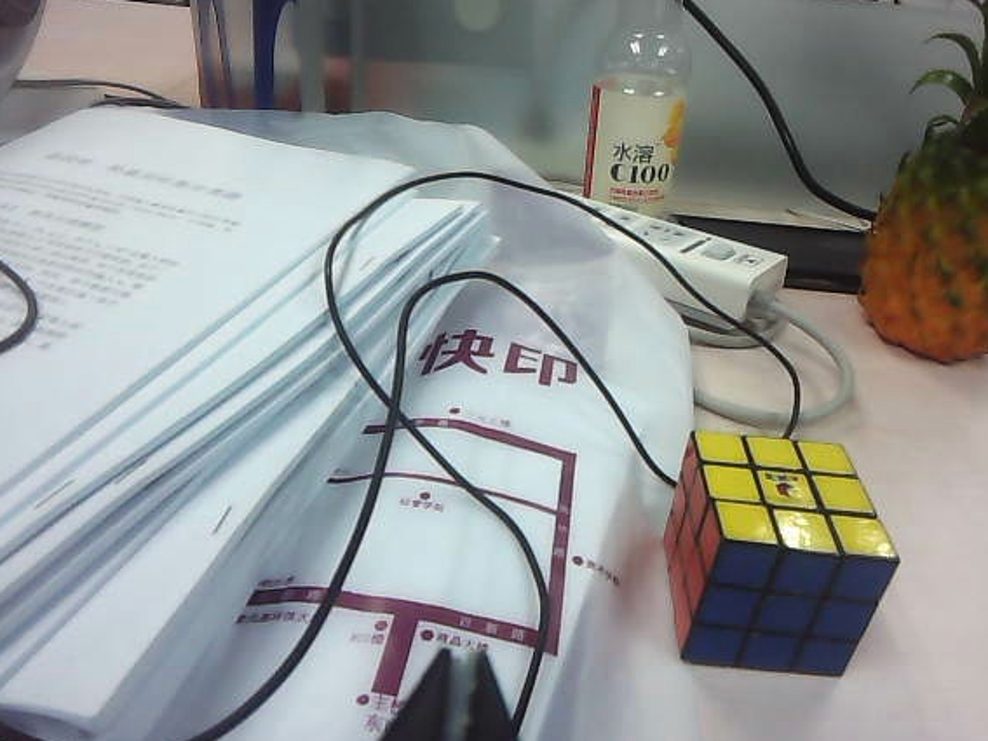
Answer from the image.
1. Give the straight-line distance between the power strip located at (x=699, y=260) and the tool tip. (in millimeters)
About 385 millimeters straight-line.
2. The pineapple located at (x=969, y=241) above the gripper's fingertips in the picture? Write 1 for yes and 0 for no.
1.
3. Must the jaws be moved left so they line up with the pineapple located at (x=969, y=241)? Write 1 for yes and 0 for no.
0
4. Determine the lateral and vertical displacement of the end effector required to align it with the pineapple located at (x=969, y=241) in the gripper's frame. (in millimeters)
Aligning the claw with the pineapple located at (x=969, y=241) in the gripper's frame takes 236 millimeters to the right and 77 millimeters down.
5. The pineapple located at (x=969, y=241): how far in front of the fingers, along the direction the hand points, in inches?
About 13.3 inches, forward only.
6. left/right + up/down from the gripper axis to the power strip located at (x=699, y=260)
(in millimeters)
It's 98 millimeters to the right and 98 millimeters down in the gripper's frame.
